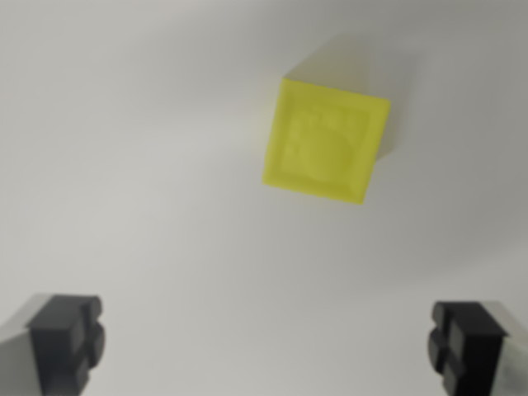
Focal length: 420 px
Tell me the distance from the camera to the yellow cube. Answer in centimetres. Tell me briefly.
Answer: Around 20.8 cm.
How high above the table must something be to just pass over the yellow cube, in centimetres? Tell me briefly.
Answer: It reaches 5.4 cm.
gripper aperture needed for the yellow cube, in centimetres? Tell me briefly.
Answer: Roughly 5.3 cm.
